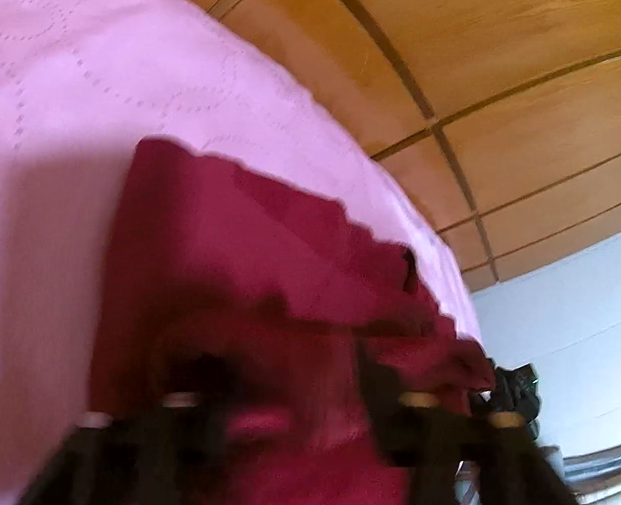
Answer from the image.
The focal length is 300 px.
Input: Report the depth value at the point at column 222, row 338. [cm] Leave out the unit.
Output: 9.7
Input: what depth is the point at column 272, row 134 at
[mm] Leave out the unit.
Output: 241
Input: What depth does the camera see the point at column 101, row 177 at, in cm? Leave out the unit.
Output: 11.5
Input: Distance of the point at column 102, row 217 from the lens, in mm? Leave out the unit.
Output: 111
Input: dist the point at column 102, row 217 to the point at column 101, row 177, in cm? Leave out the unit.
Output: 2.1
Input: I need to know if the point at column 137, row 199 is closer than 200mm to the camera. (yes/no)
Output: Yes.
